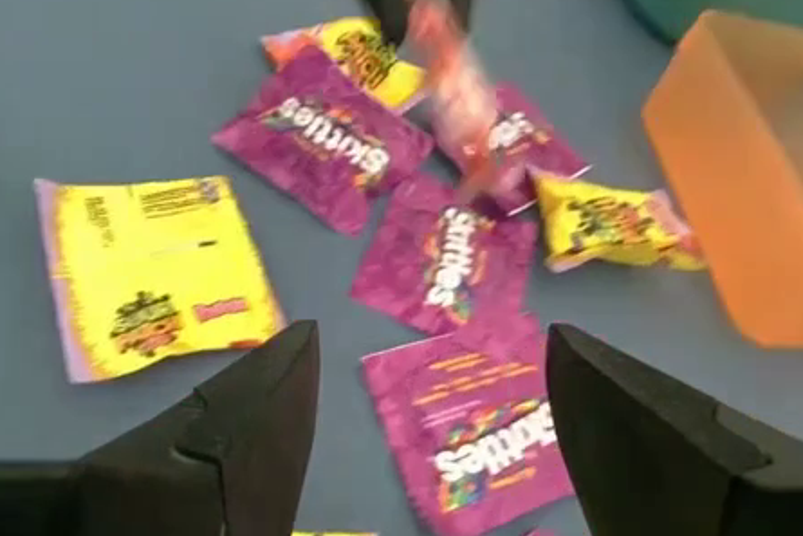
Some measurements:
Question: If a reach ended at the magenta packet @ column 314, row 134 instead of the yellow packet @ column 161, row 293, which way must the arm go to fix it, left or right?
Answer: left

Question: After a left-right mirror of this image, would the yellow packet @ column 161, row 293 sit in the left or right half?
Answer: right

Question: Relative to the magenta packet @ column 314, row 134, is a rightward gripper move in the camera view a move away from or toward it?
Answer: away from

